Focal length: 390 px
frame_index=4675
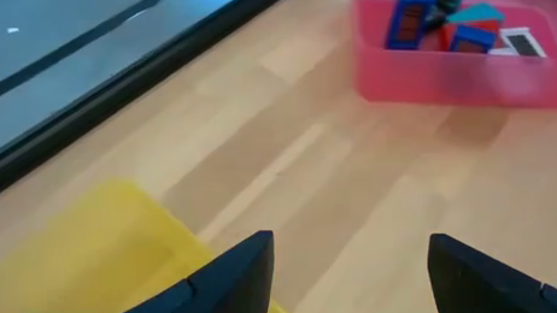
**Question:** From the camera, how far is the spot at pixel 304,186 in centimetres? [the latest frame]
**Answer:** approx. 32.5 centimetres

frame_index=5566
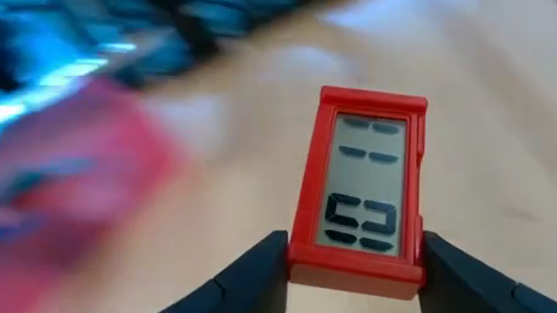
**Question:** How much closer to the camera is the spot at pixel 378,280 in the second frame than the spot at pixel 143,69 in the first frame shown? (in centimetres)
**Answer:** 29.6 centimetres

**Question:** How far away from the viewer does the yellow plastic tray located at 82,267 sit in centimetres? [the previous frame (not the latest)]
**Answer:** approx. 28.3 centimetres

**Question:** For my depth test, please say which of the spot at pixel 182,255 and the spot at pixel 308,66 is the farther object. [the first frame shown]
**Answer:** the spot at pixel 308,66

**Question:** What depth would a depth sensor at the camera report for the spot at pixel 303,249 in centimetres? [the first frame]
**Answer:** approx. 29.1 centimetres

